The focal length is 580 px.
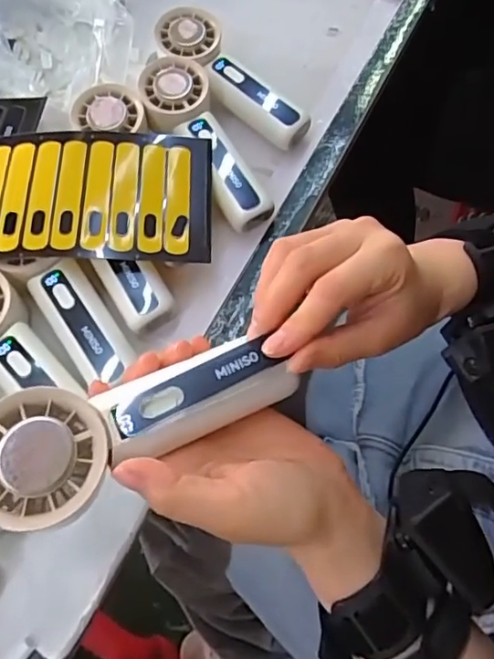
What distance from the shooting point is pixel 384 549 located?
30.0cm

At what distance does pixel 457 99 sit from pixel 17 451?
3.019 feet

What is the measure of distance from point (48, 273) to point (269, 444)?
209 millimetres

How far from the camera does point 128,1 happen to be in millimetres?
545

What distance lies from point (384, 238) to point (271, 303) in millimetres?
66

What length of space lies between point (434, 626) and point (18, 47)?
1.894ft

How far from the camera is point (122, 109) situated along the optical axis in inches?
17.28

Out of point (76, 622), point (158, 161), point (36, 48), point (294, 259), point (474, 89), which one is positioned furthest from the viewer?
point (474, 89)

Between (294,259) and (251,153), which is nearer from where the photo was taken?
(294,259)

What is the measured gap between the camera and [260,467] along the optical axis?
280mm

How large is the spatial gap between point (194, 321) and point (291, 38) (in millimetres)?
310

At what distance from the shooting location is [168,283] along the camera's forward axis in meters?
0.440

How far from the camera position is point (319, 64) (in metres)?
0.522

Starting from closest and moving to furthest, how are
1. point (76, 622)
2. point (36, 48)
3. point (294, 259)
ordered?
point (294, 259) < point (76, 622) < point (36, 48)

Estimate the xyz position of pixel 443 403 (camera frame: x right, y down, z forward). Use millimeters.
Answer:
(165, 58, 493)

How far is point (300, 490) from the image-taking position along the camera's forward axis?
0.275 metres

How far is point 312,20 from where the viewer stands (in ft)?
1.781

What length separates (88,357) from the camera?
0.400m

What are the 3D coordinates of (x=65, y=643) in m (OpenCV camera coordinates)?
(-0.106, 0.179, 0.373)

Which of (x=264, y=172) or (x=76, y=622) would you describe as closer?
(x=76, y=622)

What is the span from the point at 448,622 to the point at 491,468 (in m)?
0.148

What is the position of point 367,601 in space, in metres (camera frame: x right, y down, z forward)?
(0.056, 0.123, 0.289)

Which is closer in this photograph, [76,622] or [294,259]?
[294,259]
